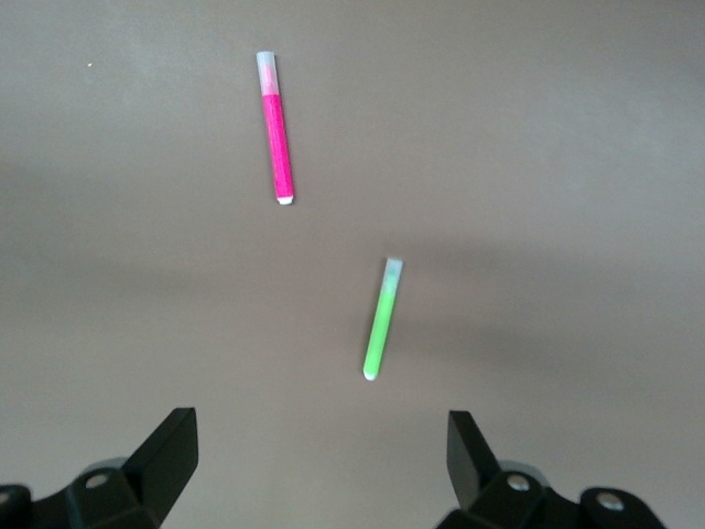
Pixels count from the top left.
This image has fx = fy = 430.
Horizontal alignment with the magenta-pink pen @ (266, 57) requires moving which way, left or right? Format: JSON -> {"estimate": "left"}
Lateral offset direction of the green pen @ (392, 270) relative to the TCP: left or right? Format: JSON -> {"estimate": "right"}
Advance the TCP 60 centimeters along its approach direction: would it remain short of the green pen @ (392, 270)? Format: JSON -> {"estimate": false}
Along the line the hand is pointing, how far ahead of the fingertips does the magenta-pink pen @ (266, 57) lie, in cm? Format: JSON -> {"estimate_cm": 23.3}
